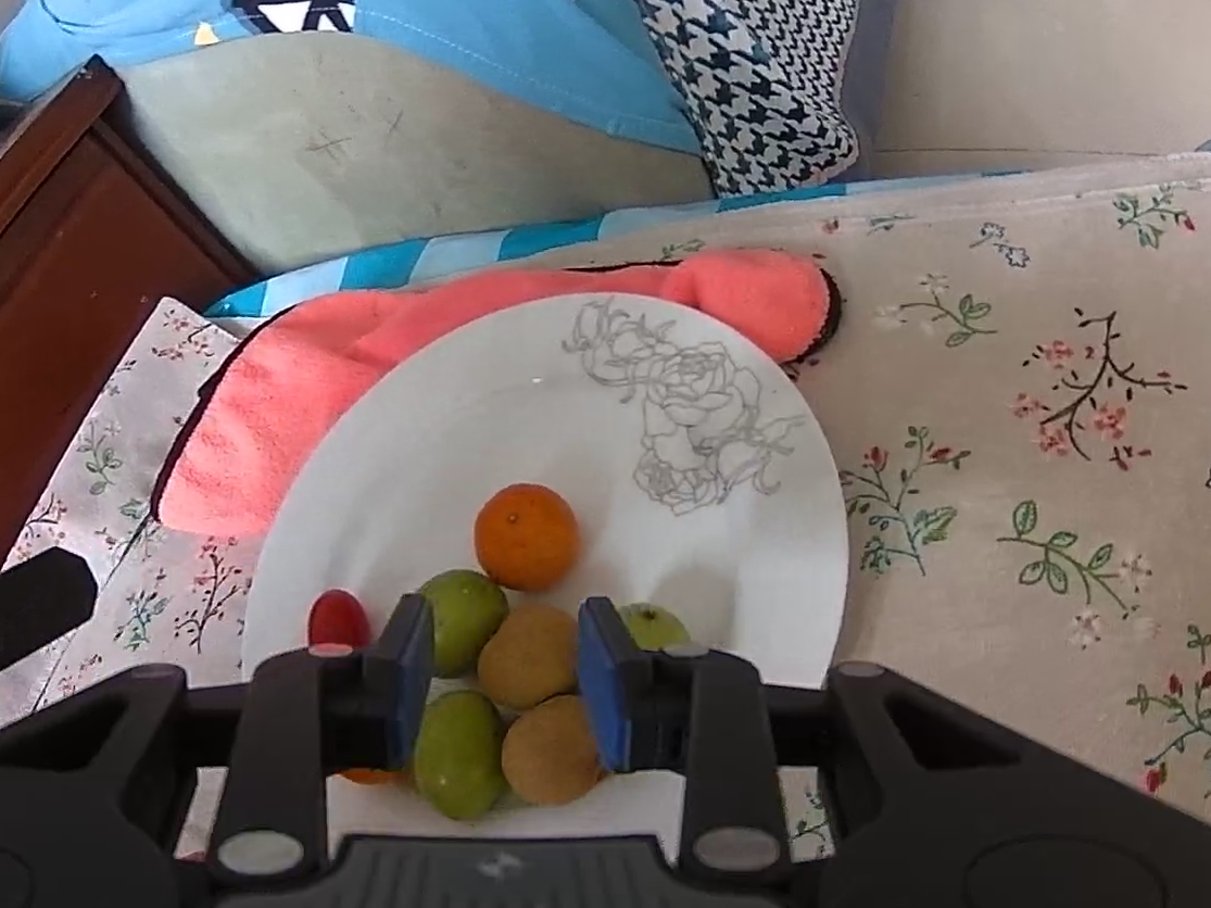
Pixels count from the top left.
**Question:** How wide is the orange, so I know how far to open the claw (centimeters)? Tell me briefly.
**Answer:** About 3 cm, judging by the image.

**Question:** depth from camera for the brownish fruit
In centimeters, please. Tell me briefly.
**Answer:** Close to 20 cm.

